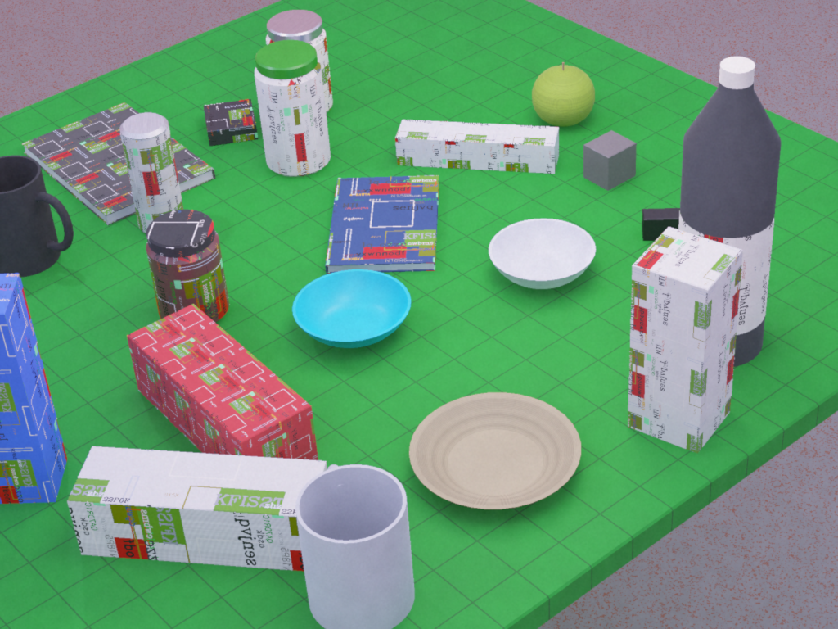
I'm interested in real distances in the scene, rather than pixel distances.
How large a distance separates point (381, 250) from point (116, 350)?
0.31 metres

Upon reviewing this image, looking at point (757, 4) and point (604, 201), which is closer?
point (604, 201)

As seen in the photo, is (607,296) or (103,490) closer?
(103,490)

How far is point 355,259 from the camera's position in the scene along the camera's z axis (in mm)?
1739

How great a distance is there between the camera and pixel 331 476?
4.376 feet

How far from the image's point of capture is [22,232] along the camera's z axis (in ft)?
5.69

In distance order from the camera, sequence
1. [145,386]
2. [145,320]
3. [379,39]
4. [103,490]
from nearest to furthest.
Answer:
[103,490]
[145,386]
[145,320]
[379,39]

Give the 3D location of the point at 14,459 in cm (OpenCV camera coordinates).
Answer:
(-36.4, 13.1, 144.8)

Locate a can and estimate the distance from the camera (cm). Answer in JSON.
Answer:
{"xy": [150, 166], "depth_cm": 175.5}

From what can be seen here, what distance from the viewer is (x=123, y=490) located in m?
1.39

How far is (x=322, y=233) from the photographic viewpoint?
1801 millimetres

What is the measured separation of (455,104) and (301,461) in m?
0.73

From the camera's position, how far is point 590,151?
182.9cm

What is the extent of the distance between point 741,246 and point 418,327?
35.1 centimetres

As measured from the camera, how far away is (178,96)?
206.6 cm

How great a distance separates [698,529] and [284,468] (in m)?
1.06

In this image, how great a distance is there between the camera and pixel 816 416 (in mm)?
1535

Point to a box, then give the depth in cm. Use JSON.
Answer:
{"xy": [218, 390], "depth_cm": 148.3}

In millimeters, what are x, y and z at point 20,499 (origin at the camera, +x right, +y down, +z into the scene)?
(-366, 169, 1478)
